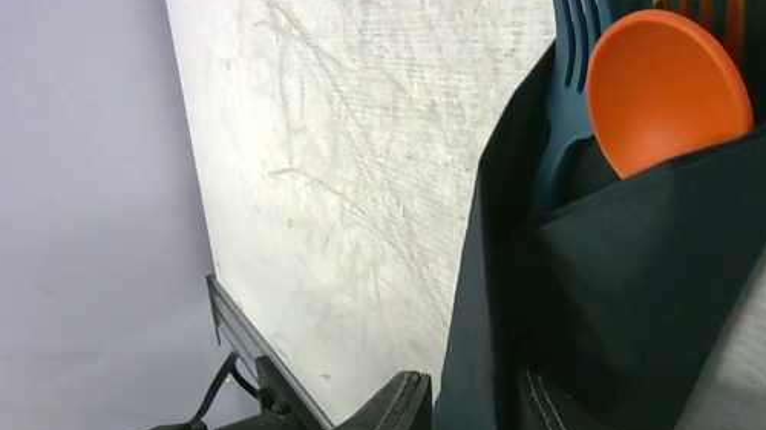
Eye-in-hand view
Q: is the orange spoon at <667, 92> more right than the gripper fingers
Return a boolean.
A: True
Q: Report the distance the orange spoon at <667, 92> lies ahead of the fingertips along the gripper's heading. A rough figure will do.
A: About 0.03 metres.
